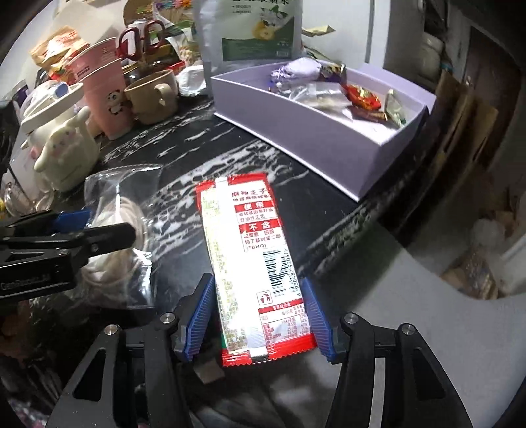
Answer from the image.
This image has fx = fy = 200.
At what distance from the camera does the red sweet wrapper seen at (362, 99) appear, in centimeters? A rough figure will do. It's about 22 centimeters away.
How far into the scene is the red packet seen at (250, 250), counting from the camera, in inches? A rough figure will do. The depth is 5 inches.
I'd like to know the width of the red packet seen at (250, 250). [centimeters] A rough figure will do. I'd say 5 centimeters.
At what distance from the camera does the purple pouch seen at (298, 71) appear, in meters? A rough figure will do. 0.22 meters from the camera.
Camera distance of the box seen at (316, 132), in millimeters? 148 millimeters or so.
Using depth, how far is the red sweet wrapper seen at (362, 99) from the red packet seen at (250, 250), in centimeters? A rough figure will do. They're about 27 centimeters apart.
